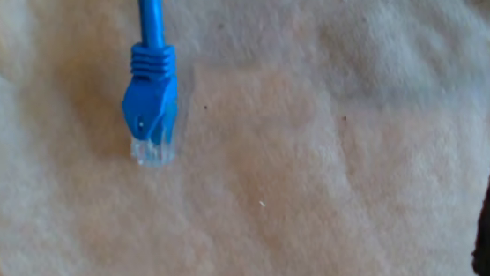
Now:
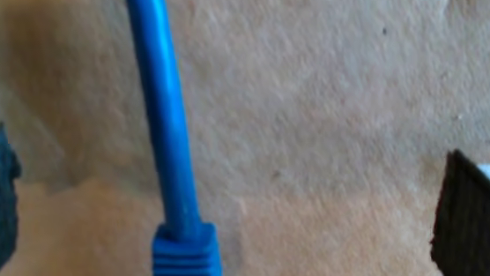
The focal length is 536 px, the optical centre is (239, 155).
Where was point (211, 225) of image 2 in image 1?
[171, 45]
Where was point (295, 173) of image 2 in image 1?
[233, 27]
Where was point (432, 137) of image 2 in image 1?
[326, 12]
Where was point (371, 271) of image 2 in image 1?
[281, 106]
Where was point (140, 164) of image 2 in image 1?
[131, 4]
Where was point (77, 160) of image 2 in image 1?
out of view
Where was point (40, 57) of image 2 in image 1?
out of view
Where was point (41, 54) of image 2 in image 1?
out of view
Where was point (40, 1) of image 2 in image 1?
out of view
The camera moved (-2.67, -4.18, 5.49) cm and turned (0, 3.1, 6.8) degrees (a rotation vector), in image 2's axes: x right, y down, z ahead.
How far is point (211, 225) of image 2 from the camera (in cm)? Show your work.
Match in image 1: (171, 45)
Lens distortion: small
Corrected for the turn = (171, 45) rotated by (0, -3.1, -6.8) degrees = (129, 55)
Parallax in y = 55 − 225 = -170 px
Pixels from centre = 55 − 155 = -100 px
Depth = (focal length × move down − pixels from centre × move ahead) / parallax = (536 × (-4.18) − (-100) × 5.49) / (-170) = (-2240.48 − (-549)) / (-170) = -1691.48 / (-170) = 9.9 cm
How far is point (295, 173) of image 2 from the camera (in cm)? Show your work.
Match in image 1: (233, 27)
Lens distortion: small
Corrected for the turn = (233, 27) rotated by (0, -3.1, -6.8) degrees = (189, 30)
Parallax in y = 30 − 173 = -143 px
Pixels from centre = 30 − 155 = -125 px
Depth = (focal length × move down − pixels from centre × move ahead) / parallax = (536 × (-4.18) − (-125) × 5.49) / (-143) = (-2240.48 − (-686.25)) / (-143) = -1554.23 / (-143) = 10.9 cm
